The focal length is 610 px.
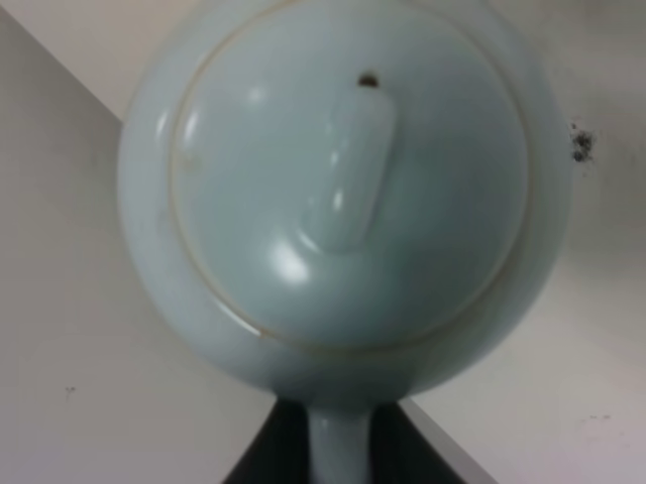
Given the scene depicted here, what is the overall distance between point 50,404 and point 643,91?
11.33 inches

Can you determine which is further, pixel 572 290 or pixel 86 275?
pixel 86 275

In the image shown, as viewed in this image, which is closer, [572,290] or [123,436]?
[572,290]

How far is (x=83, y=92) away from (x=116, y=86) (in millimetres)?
62

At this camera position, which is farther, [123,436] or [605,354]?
[123,436]

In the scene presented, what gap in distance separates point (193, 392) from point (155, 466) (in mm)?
43

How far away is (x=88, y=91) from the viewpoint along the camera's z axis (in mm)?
377

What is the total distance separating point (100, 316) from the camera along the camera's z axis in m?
0.341

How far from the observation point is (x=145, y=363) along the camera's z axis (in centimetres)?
33.7

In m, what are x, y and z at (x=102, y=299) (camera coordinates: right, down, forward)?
(-0.123, 0.034, 0.347)

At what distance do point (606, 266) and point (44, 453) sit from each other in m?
0.259

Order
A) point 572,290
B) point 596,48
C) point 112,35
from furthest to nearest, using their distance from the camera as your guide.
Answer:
point 112,35 > point 572,290 > point 596,48

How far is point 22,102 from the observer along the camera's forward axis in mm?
367

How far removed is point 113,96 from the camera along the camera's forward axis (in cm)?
33.9

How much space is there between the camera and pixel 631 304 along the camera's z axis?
0.657ft

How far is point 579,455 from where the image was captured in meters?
0.280

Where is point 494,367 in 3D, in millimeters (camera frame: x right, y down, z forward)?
(77, 57, 277)

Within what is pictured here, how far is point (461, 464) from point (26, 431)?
8.31 inches

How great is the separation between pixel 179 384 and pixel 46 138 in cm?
16.7

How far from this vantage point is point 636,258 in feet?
0.611

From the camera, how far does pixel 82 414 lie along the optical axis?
0.310 m

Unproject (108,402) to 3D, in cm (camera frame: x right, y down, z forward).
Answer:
(-11.0, 8.4, 31.9)

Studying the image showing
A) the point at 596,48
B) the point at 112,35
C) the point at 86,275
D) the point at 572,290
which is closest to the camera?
the point at 596,48
